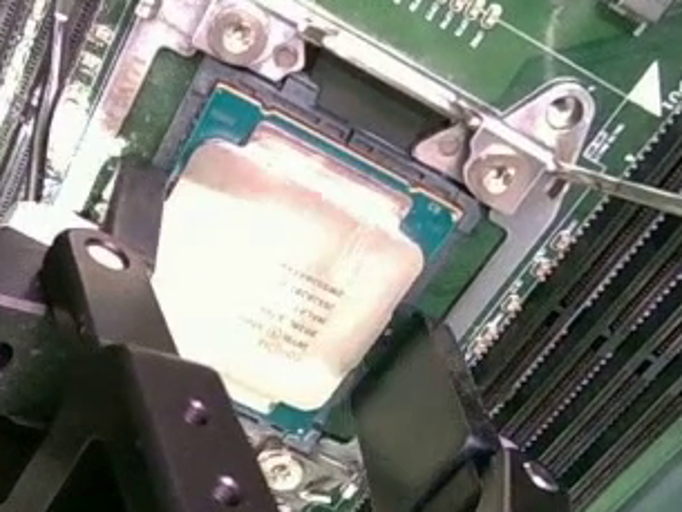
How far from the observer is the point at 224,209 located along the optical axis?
144 millimetres

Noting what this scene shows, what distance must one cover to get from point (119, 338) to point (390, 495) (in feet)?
0.182

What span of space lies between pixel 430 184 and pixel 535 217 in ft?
0.064

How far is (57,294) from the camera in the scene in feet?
0.339

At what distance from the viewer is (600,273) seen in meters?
0.158

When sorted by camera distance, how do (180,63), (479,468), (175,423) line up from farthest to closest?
(180,63)
(479,468)
(175,423)

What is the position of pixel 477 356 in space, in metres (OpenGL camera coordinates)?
(0.025, -0.019, -0.168)

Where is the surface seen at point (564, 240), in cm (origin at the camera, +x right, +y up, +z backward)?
(3.7, 0.2, -15.9)

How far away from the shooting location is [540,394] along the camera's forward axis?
0.171 m

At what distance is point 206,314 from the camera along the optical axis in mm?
152

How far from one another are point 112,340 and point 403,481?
55mm

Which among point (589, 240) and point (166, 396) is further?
point (589, 240)

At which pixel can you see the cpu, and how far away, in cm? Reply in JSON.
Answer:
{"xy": [287, 253], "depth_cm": 14.8}

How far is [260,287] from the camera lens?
0.493 ft

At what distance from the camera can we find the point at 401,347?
6.09 inches

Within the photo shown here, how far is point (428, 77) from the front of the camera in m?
0.143

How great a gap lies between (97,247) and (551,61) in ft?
0.255

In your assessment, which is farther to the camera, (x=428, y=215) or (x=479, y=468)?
(x=428, y=215)

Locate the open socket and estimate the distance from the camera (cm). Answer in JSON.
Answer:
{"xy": [249, 30], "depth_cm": 13.5}
